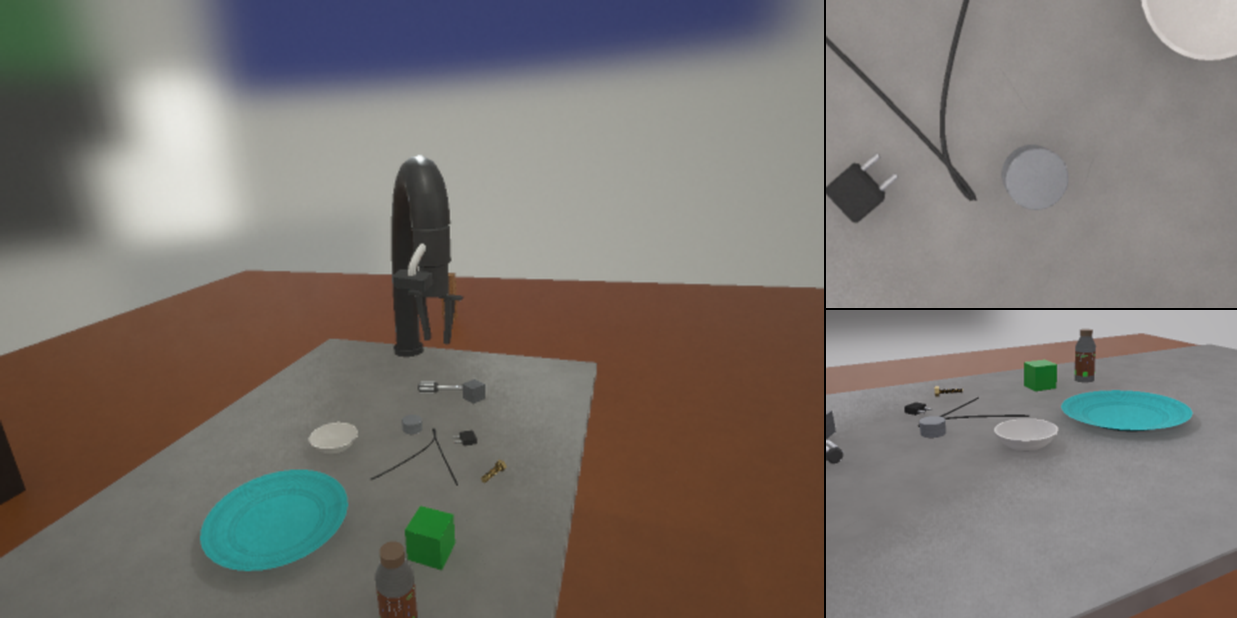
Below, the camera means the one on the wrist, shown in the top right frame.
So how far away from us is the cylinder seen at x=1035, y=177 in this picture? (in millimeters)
331 mm
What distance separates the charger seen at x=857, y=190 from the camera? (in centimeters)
31.5 cm
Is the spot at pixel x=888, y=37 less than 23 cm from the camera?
no
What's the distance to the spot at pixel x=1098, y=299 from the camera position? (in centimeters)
38.0 cm
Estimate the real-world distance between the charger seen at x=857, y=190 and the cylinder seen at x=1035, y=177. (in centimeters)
12.5 cm
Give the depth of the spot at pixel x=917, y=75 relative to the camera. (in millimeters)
328 mm
